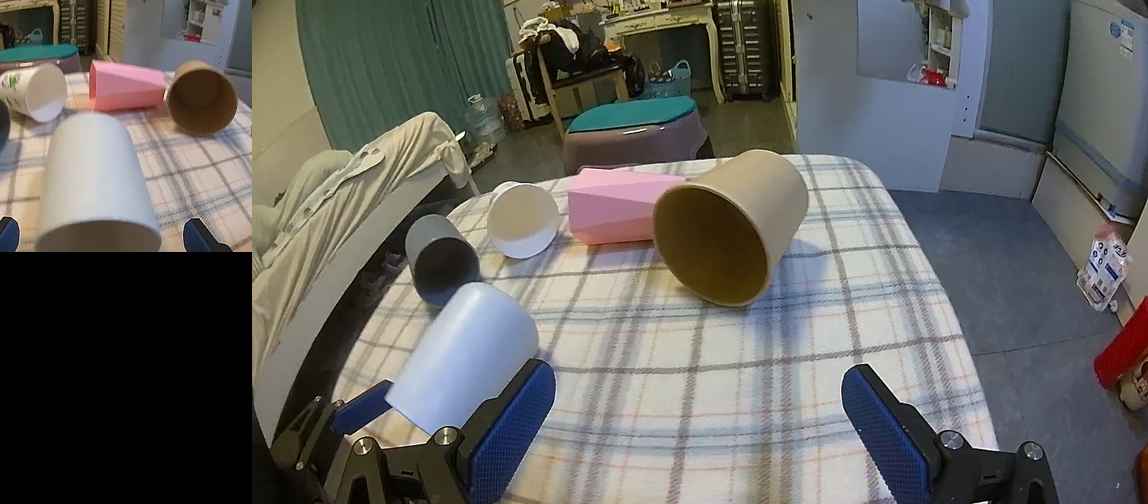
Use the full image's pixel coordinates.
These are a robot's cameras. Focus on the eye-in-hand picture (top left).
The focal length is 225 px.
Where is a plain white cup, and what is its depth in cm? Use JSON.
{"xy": [96, 194], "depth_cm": 10.2}
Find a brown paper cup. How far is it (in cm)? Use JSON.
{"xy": [204, 99], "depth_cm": 30.1}
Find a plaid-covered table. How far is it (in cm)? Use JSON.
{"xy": [219, 186], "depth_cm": 19.9}
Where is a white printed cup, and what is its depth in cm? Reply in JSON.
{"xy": [32, 92], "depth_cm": 24.1}
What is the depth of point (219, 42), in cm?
115.0
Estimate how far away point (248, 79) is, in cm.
133.3
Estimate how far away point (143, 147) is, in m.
0.242
